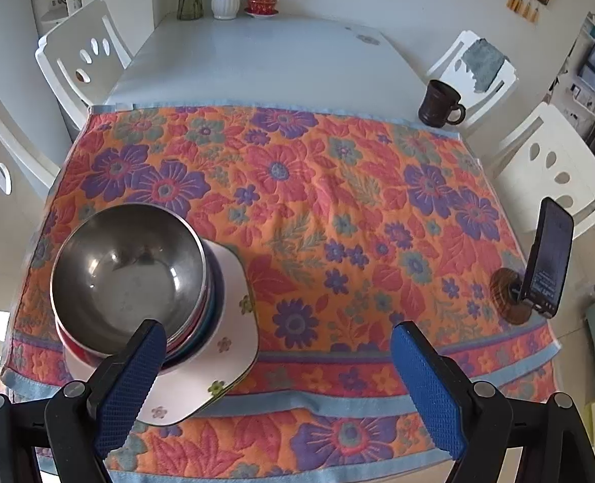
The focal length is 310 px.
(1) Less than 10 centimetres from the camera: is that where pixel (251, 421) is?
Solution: No
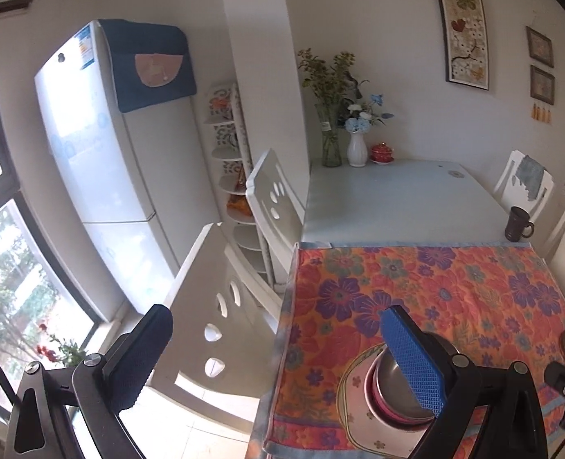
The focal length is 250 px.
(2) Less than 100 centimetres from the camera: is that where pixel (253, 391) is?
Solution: Yes
